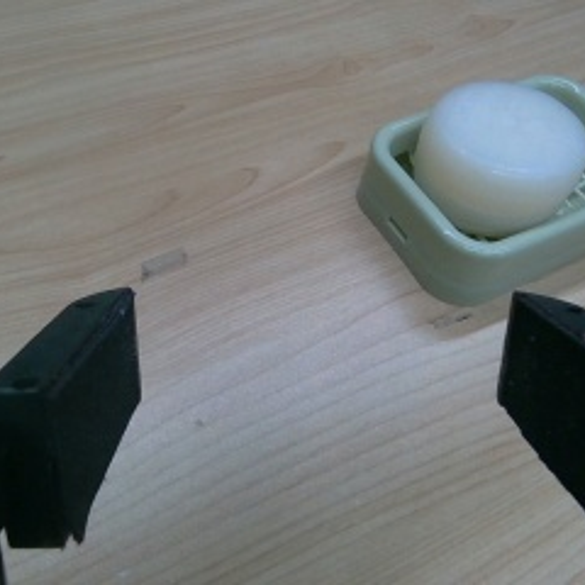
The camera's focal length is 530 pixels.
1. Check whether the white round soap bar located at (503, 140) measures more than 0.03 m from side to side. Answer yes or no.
yes
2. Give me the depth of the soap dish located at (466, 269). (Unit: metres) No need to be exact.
0.21 m
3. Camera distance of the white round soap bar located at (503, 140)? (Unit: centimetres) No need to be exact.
21 cm
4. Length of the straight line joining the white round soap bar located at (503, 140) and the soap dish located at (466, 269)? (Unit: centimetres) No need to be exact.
5 cm
